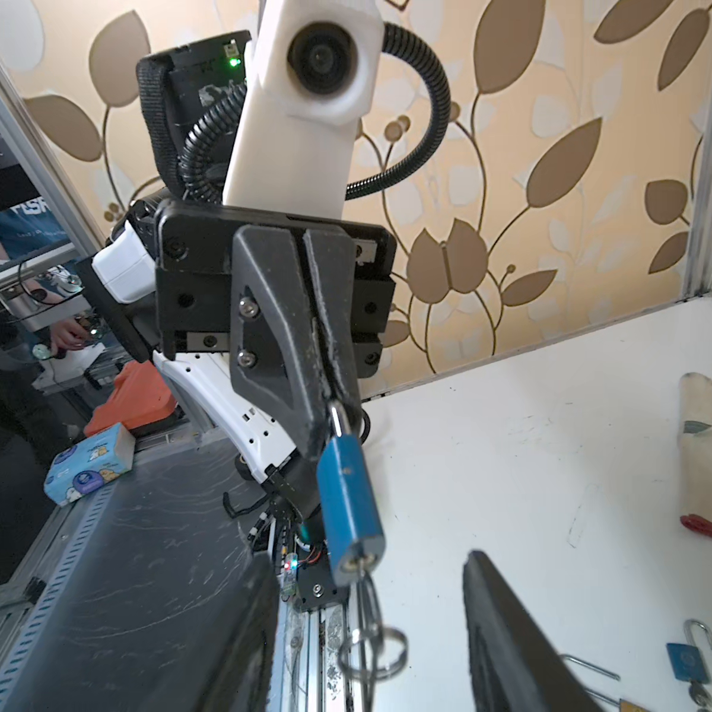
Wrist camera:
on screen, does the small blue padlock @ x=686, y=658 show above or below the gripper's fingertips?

below

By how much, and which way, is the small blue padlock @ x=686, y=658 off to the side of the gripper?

right 28.3cm

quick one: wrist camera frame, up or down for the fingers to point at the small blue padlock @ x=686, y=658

down

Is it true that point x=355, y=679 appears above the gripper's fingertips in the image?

no

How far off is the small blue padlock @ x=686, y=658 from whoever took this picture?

approx. 35.5cm

